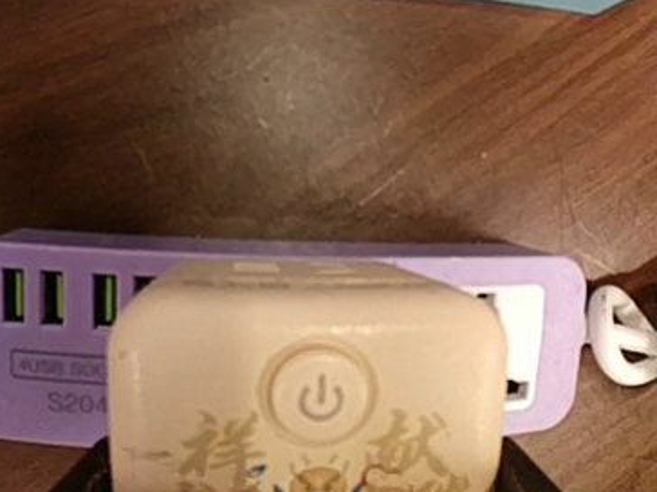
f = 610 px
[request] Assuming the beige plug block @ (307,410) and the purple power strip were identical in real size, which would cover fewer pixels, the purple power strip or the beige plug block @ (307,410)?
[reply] The purple power strip
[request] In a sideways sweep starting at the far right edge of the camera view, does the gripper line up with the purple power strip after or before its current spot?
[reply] After
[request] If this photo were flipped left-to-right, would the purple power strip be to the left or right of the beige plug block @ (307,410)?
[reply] Right
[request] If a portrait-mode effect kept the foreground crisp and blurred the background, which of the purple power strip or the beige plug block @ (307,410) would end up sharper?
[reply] The beige plug block
